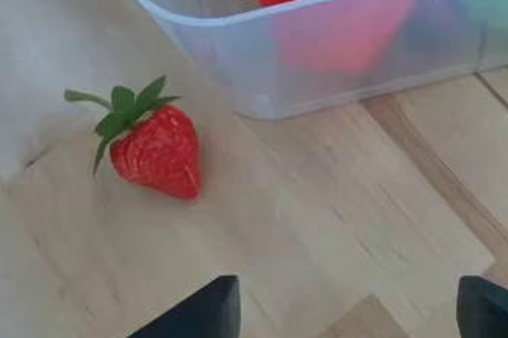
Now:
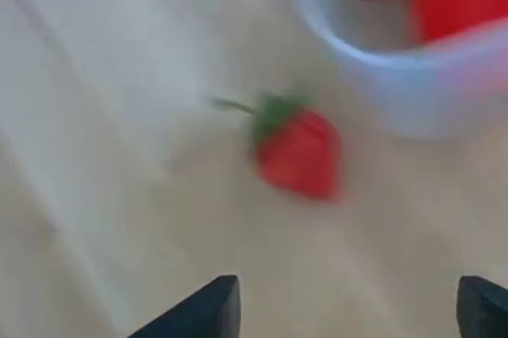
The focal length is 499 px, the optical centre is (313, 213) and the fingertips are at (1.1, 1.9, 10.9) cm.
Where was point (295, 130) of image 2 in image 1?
[152, 125]
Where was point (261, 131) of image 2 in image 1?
[120, 126]
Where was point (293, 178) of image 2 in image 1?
[155, 176]
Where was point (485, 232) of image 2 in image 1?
[344, 228]
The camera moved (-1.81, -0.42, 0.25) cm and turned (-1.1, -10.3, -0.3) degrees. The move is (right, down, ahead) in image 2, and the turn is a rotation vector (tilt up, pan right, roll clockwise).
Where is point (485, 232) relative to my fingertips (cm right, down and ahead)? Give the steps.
In image 1: (344, 228)
Lens distortion: small
With the camera's turn undone = (344, 228) rotated by (1.1, 10.3, 0.3) degrees = (436, 219)
Parallax in x = 436 - 485 = -49 px
Pixels from centre = 436 - 313 = 123 px
Depth = (focal length * move right - pixels from centre * move ahead) / parallax = (499 * (-1.81) - 123 * 0.25) / (-49) = (-903.19 - 30.75) / (-49) = -933.94 / (-49) = 19.1 cm
Right of the camera = (x - centre x) * depth / focal length = (485 - 313) * 19.1 / 499 = 6.6 cm
Down from the camera = (y - centre y) * depth / focal length = (232 - 213) * 19.1 / 499 = 0.7 cm
Offset = (right, down, depth) - fingertips = (6.6, 0.7, 19.1) - (1.1, 1.9, 10.9) = (5.5, -1.2, 8.2) cm
Would closing now pinch that exact spot? no
